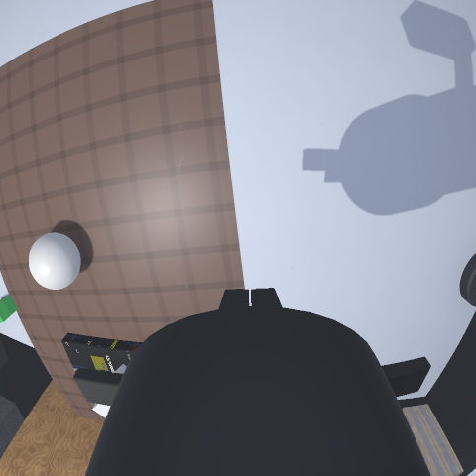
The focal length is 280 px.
Relative to the jaws, the side-to-side position of the block seen at (2, 309) is 38.5cm to the left.
For alignment with the ball seen at (55, 261), the direction of travel is left.
For alignment with the surface at (91, 354), the direction of travel is left.
Comparing the surface at (191, 10) with the surface at (13, 162), the fingertips are nearer to the surface at (191, 10).
